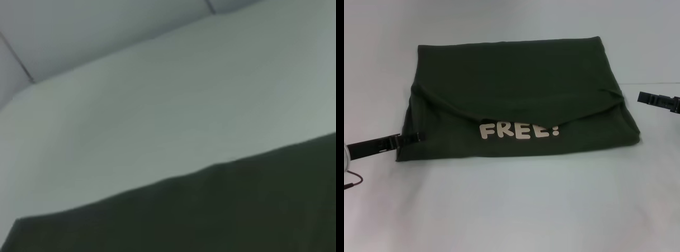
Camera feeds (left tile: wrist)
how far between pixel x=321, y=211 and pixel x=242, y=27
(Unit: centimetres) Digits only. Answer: 46.3
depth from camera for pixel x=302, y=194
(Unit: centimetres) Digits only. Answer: 56.3
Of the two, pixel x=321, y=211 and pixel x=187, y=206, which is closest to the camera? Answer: pixel x=321, y=211
